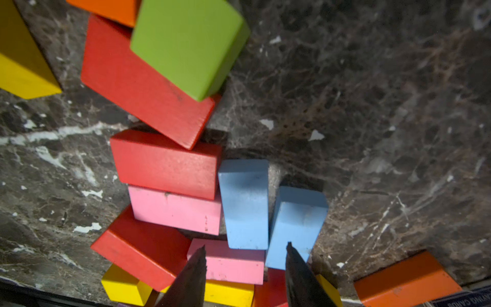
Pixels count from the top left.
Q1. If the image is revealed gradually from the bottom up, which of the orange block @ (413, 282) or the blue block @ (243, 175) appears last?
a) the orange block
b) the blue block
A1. b

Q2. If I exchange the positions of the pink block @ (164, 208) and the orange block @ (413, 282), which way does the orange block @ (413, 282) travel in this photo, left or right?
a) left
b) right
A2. a

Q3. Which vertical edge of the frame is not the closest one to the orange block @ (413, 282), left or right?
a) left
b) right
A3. a

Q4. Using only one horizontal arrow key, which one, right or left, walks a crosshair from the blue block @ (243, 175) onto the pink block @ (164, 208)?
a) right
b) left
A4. b

